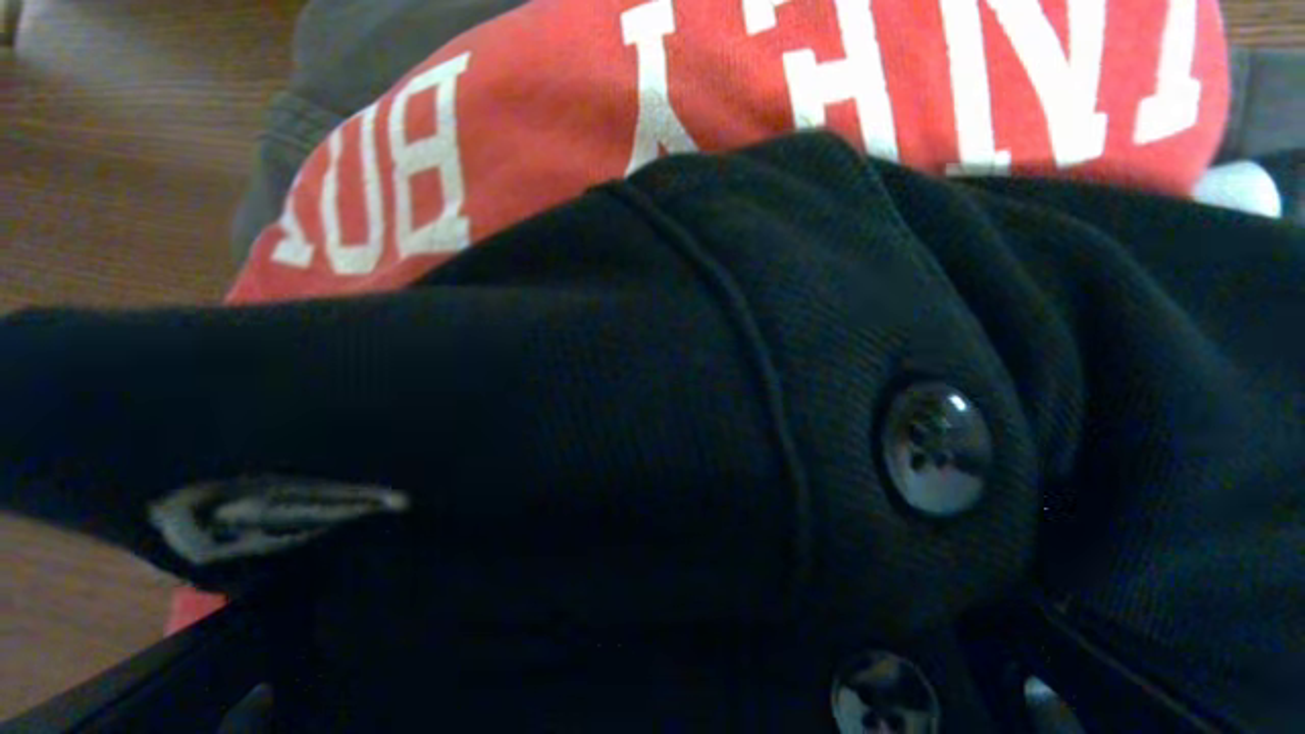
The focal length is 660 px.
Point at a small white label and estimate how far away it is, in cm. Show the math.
Pixel: (278, 516)
Endpoints: (158, 531), (400, 491)
Size in pixels = sqrt((400 - 158)**2 + (531 - 491)**2) = 245 px
Physical size ~ 2.5 cm
Distance from the camera = focal length * physical size / size in pixels = 660 * 2.5 / 245 = 6.7 cm
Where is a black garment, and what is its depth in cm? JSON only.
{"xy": [610, 408], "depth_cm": 7.0}
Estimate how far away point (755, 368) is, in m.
0.070
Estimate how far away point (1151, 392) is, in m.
0.080
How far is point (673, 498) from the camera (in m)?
0.070
